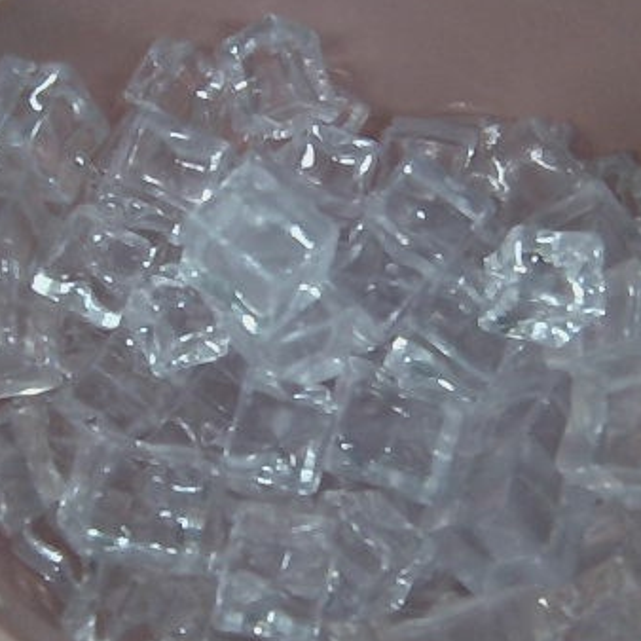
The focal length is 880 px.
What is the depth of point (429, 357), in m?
0.186
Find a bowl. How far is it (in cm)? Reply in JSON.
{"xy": [444, 6], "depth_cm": 22.9}
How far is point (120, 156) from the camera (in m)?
0.203
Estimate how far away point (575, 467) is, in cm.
17.2
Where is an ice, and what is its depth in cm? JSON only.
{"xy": [547, 287], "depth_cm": 19.0}
